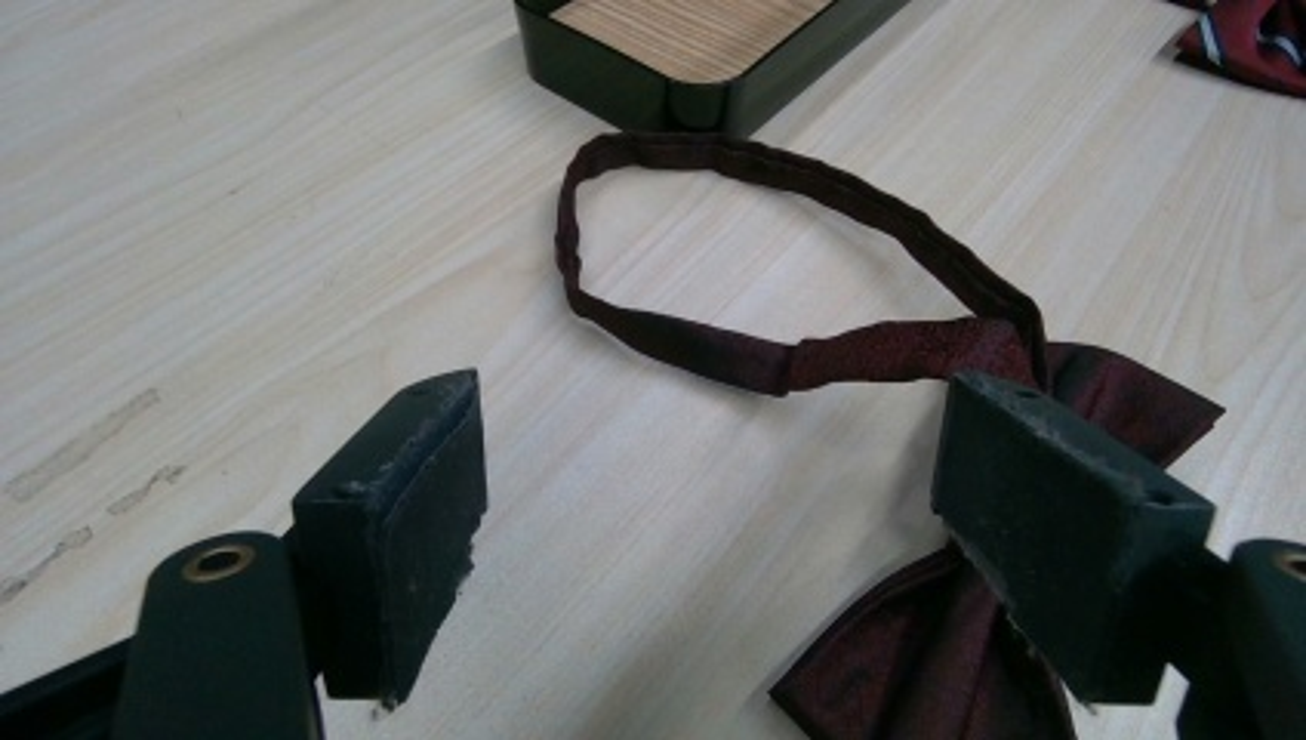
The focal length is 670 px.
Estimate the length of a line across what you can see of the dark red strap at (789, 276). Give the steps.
True size ≈ 17.5 cm
Edge pixels: (559, 211), (1190, 391)
Apparent size = √((1190 − 559)² + (391 − 211)²) = 656 px
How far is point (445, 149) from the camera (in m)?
0.233
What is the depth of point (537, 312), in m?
0.195
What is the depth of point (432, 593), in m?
0.080
